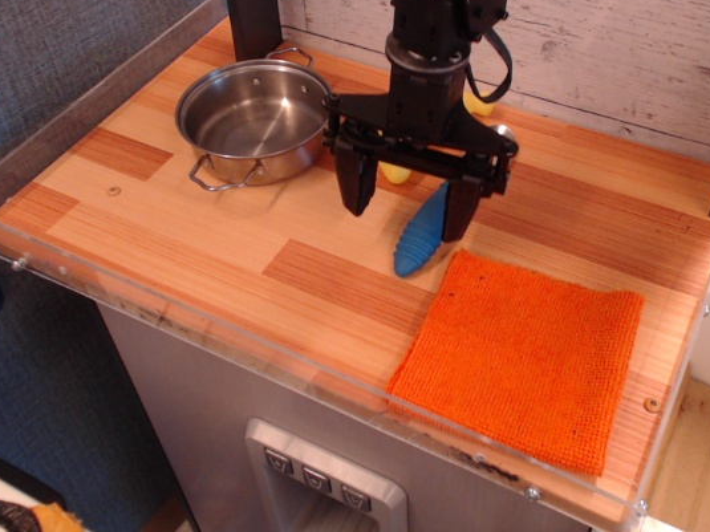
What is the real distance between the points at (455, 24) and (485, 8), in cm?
1.5
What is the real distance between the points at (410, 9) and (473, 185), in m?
0.094
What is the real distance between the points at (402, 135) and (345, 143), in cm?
3.3
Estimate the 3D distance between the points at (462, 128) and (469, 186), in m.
0.030
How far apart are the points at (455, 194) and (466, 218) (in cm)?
1.6
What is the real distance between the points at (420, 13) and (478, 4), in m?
0.026
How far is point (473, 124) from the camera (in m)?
0.411
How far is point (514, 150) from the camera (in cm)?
39.8
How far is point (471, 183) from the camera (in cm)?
40.4
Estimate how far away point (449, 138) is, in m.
0.401
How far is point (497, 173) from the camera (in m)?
0.409
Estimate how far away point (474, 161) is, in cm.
40.7
